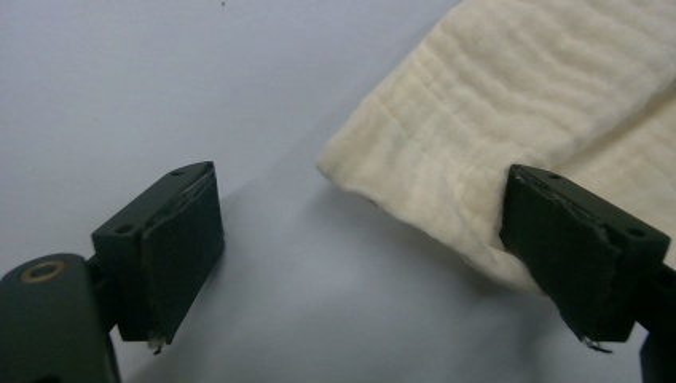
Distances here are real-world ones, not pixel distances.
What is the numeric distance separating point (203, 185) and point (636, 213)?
4.57 inches

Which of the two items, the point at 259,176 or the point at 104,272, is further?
the point at 259,176

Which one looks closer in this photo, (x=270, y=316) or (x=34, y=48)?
(x=270, y=316)

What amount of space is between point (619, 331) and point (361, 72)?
0.106 metres

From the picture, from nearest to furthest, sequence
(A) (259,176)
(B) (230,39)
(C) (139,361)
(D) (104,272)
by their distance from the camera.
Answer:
(D) (104,272) < (C) (139,361) < (A) (259,176) < (B) (230,39)

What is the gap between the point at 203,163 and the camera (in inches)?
3.46

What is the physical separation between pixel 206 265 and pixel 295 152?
0.046m

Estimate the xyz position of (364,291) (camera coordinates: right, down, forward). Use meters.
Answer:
(0.007, 0.028, 0.096)

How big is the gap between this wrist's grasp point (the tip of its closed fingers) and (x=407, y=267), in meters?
0.025

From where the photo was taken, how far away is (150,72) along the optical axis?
127 millimetres

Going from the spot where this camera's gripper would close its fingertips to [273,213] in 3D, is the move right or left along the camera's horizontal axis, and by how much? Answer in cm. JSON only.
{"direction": "left", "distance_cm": 3.0}

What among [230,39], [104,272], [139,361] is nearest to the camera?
[104,272]

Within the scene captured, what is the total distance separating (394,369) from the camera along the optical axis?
0.088 m

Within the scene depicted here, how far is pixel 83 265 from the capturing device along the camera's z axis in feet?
0.210

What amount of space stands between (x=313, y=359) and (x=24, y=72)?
0.467ft

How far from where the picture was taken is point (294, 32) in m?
0.137

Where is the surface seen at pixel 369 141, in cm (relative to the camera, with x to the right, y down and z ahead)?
(0.8, -1.4, 9.5)

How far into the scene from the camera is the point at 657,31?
4.47 inches

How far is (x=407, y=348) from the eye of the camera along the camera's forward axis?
9.0cm

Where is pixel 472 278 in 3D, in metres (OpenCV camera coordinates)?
(0.033, 0.021, 0.085)

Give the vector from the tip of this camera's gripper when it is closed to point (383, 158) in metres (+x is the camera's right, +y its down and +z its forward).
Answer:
(0.002, -0.011, -0.017)

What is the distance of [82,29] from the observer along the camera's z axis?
0.135 meters

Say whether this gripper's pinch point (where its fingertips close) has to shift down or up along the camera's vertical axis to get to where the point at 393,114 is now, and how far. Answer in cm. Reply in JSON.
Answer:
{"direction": "up", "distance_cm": 2.5}

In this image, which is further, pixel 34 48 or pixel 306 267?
pixel 34 48

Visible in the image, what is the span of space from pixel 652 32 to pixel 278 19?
0.131 metres

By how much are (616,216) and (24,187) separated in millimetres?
157

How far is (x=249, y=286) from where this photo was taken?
9.6 centimetres
